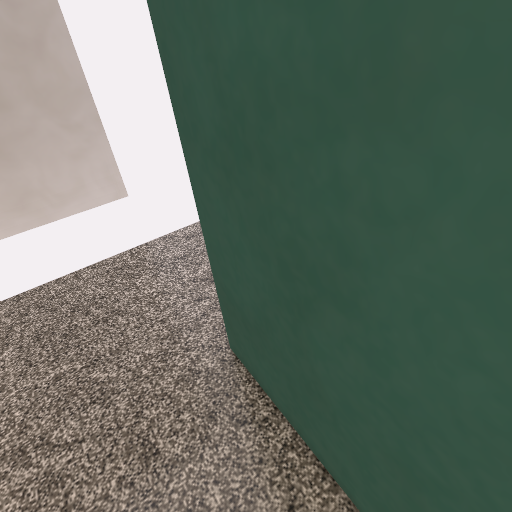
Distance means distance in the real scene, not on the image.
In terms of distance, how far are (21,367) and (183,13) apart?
5.652 feet

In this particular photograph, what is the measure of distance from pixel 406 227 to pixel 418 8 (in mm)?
243

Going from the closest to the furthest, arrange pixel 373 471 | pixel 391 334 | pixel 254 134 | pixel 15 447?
1. pixel 391 334
2. pixel 254 134
3. pixel 373 471
4. pixel 15 447

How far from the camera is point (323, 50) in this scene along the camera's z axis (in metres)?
0.46

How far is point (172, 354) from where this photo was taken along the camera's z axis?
1.63m

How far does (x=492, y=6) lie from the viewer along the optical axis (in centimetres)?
29.0

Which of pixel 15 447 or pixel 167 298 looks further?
pixel 167 298

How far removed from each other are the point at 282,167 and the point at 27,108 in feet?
8.82

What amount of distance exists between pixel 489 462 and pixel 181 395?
1.18m

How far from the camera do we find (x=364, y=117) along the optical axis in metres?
0.45

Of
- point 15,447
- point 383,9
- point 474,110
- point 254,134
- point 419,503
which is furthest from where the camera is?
point 15,447

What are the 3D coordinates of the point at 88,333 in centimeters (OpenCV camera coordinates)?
(-87.9, 40.7, 180.5)

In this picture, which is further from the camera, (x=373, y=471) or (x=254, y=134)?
(x=373, y=471)

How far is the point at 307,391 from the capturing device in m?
1.01

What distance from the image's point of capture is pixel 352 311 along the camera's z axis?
25.52 inches

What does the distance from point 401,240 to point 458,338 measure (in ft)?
0.50

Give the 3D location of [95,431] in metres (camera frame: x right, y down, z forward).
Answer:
(-0.634, 0.693, 1.359)

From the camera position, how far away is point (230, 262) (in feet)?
3.67

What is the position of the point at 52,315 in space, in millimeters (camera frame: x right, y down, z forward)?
(-1156, 338, 1954)

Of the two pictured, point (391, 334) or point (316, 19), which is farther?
point (391, 334)

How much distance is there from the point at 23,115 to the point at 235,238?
2436mm

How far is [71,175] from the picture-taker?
9.380 ft

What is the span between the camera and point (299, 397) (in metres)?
1.09
